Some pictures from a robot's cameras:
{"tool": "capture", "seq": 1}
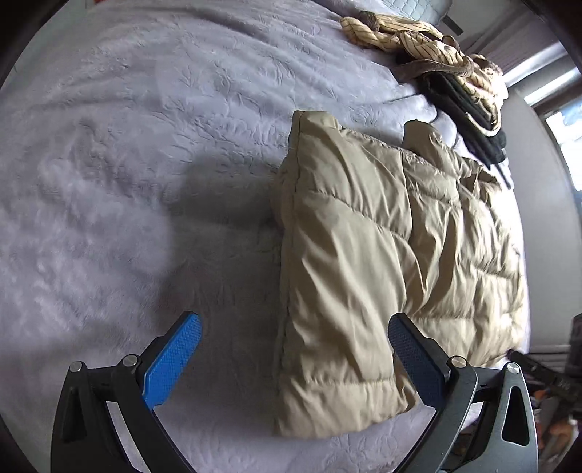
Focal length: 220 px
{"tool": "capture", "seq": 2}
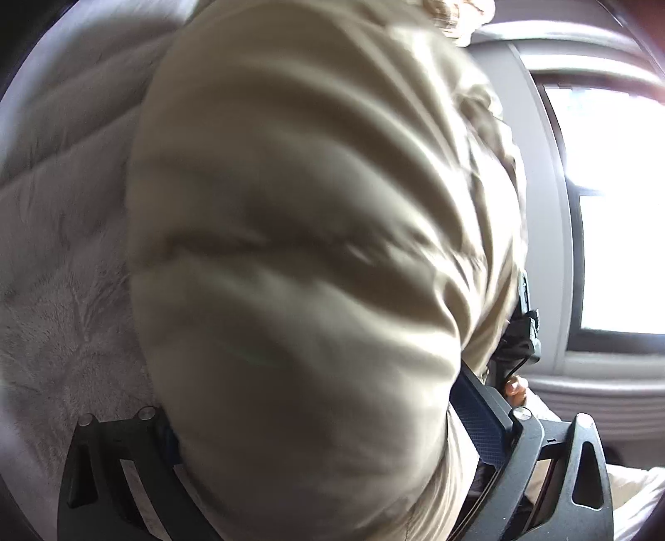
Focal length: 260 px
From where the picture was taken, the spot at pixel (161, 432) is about 6 centimetres away.
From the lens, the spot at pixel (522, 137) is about 63 centimetres away.
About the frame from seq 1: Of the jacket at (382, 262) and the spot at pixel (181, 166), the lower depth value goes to the jacket at (382, 262).
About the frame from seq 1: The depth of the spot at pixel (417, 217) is 17 centimetres.
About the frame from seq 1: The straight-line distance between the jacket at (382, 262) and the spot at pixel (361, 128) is 22 centimetres.
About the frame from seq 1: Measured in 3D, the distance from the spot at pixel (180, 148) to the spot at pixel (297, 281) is 18 centimetres.
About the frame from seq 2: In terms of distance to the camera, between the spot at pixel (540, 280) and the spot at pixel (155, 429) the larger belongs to the spot at pixel (540, 280).
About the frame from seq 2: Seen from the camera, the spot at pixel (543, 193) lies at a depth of 63 centimetres.
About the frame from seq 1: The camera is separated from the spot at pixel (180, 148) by 19 centimetres.
